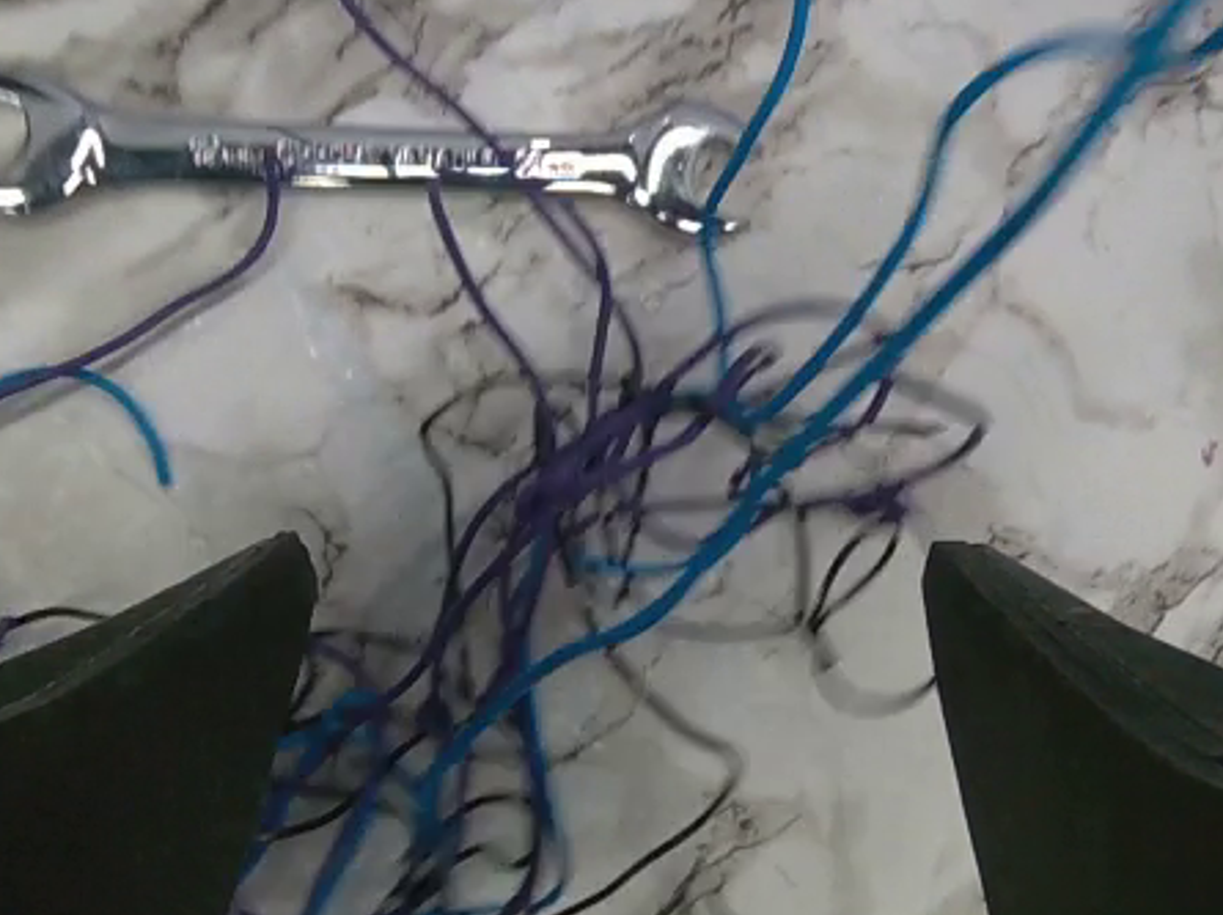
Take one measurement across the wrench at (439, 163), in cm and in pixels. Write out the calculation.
True size: about 12.7 cm
Edge pixels: (24, 145), (713, 176)
Size in the image = sqrt((713 - 24)^2 + (176 - 145)^2) = 690 px
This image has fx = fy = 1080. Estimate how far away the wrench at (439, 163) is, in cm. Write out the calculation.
Distance from the camera = focal length * true size / size in the image = 1080 * 12.7 / 690 = 19.9 cm
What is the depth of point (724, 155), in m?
0.229
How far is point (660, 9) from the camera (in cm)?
22.8
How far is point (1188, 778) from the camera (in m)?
0.075
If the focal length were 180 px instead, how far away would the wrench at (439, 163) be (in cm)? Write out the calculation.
Distance from the camera = focal length * true size / size in the image = 180 * 12.7 / 690 = 3.3 cm
